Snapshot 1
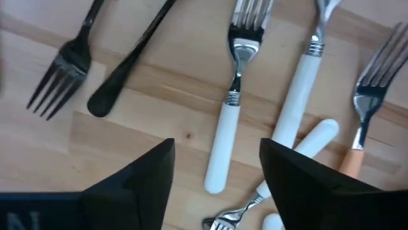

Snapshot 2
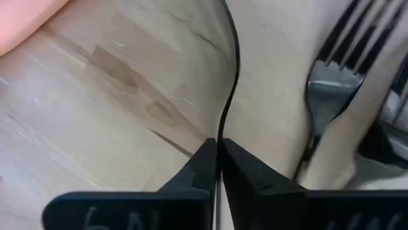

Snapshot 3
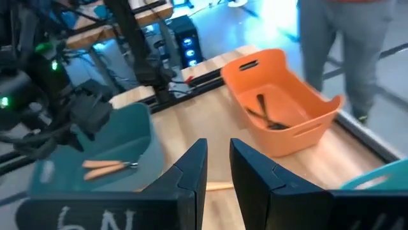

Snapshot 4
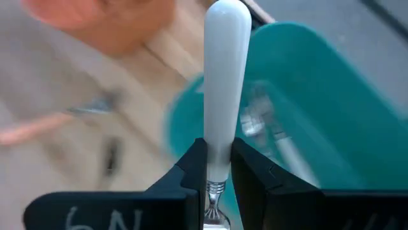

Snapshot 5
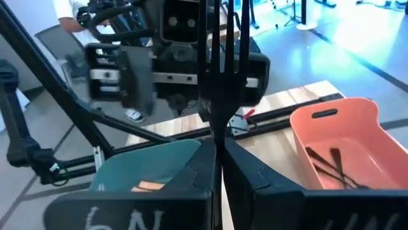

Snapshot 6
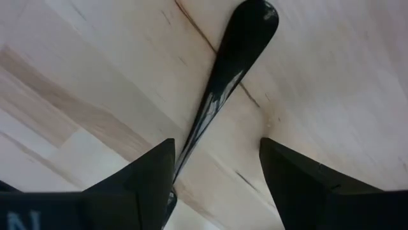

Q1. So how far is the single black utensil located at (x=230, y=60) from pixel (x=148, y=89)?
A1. Around 3.7 cm.

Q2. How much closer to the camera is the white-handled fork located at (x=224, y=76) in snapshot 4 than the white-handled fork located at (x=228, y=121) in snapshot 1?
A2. 7.7 cm.

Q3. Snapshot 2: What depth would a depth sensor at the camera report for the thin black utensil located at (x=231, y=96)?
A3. Around 10.5 cm.

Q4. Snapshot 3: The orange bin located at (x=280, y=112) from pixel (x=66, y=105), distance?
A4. Around 48.6 cm.

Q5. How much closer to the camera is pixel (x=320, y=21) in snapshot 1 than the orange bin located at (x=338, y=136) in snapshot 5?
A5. 38.4 cm.

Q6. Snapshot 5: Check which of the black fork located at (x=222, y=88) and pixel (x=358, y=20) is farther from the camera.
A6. Pixel (x=358, y=20).

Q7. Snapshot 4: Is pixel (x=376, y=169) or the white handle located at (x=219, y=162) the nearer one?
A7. The white handle located at (x=219, y=162).

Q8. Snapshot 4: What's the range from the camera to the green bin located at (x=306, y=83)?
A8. Around 25.4 cm.

